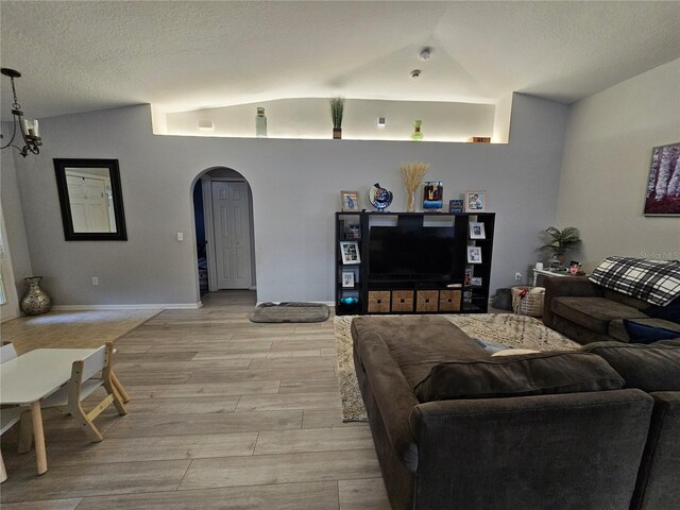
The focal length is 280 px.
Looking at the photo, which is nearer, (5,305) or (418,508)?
(418,508)

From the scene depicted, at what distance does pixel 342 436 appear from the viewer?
182 cm

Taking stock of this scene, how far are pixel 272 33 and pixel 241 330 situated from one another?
3.09 meters

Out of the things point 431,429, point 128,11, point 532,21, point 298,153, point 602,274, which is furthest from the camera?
point 298,153

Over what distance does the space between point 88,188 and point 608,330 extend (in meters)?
6.30

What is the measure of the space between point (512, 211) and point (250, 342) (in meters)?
4.10

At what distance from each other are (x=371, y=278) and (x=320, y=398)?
2044 mm

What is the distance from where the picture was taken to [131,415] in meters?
2.00

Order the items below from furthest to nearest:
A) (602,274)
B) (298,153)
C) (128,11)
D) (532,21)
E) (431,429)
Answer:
(298,153) → (602,274) → (532,21) → (128,11) → (431,429)

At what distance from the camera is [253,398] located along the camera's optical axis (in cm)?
218

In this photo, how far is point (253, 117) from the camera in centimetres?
414

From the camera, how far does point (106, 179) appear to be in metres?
3.91

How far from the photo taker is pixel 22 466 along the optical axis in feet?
5.25

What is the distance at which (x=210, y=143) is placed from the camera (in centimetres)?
394

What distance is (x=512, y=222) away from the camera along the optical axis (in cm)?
430

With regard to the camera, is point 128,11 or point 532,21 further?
point 532,21

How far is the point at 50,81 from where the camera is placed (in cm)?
283

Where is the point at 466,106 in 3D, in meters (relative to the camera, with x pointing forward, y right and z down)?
(4.28, 1.92, -2.24)

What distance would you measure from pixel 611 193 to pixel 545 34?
2076 millimetres

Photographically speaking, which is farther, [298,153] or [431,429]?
[298,153]

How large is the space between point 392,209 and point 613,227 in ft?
8.83

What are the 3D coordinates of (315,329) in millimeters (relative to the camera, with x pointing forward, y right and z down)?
(3438, -302, 907)

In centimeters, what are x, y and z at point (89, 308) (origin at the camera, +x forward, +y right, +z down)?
(411, -362, 78)
